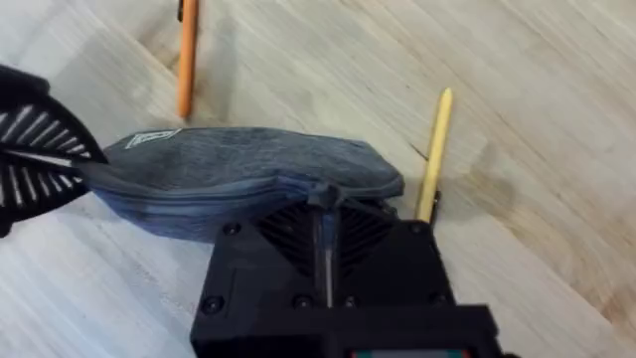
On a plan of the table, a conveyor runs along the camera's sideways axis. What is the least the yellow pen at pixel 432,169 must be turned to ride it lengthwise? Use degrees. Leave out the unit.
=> 79
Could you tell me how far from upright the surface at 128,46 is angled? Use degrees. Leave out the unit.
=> 90
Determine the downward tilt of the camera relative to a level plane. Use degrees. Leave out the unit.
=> 86
